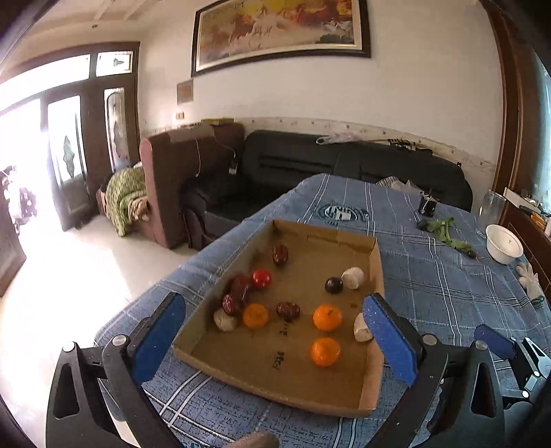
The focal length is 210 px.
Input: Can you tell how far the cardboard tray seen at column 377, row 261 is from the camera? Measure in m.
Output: 0.314 m.
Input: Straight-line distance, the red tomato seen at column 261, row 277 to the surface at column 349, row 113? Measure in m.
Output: I get 1.606 m.
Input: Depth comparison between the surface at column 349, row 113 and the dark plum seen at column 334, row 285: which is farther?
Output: The surface at column 349, row 113 sits farther back.
